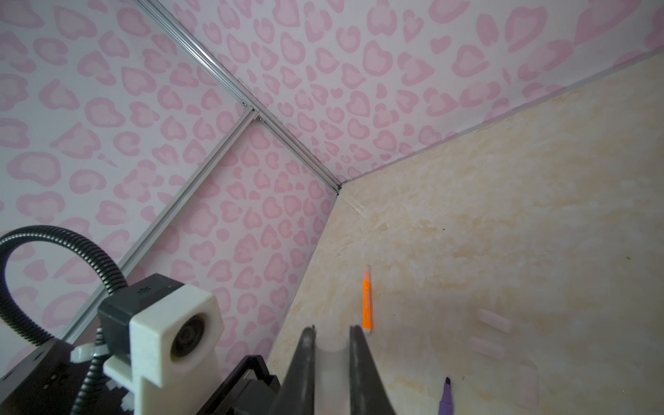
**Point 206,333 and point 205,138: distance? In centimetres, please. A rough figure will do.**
69 centimetres.

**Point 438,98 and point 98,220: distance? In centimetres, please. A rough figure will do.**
82 centimetres.

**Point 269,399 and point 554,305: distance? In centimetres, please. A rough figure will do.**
32 centimetres.

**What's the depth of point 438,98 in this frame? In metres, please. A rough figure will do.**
0.54 metres.

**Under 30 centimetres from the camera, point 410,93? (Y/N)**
N.

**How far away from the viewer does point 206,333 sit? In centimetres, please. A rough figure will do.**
12 centimetres.

